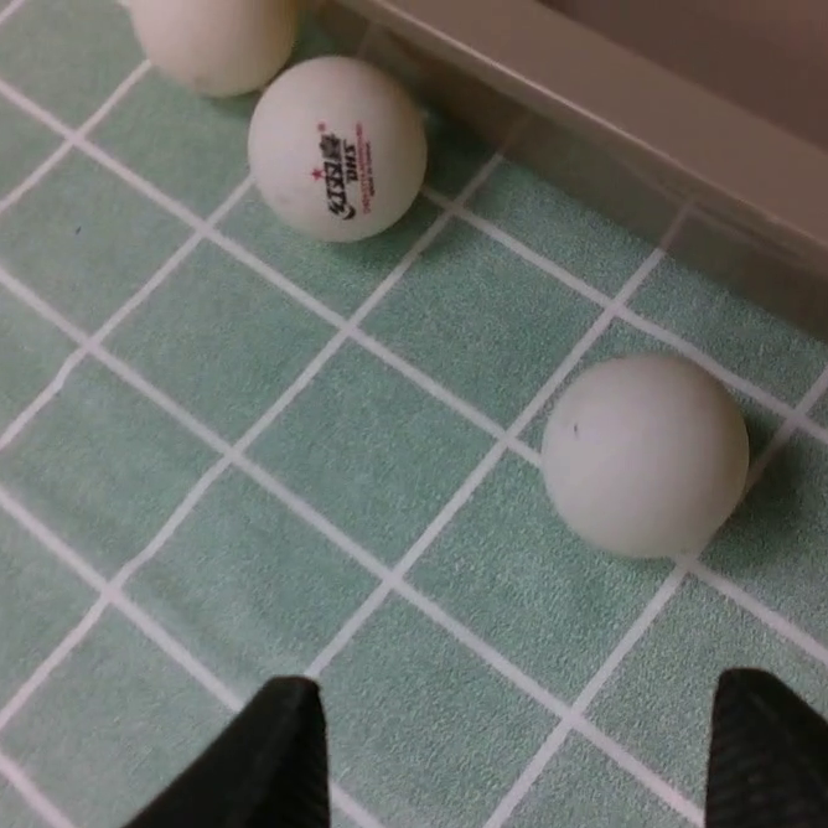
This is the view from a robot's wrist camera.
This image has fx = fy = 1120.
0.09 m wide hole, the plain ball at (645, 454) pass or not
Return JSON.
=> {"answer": true}
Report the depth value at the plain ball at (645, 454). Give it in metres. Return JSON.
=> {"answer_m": 0.204}
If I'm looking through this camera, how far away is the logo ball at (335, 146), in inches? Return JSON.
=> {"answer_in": 9.4}
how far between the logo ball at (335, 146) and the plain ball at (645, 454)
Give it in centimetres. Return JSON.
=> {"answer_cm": 9.6}
